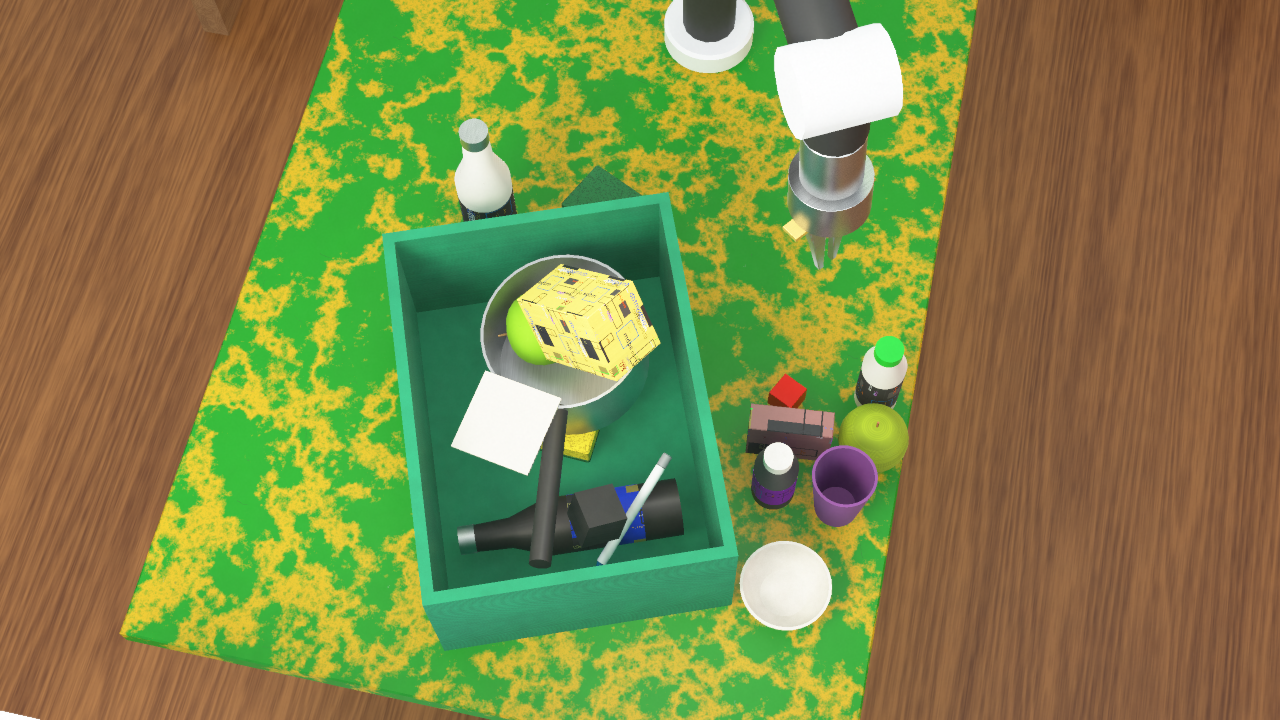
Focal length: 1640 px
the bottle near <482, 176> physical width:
0.05 m
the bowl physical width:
0.09 m
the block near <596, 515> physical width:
0.05 m
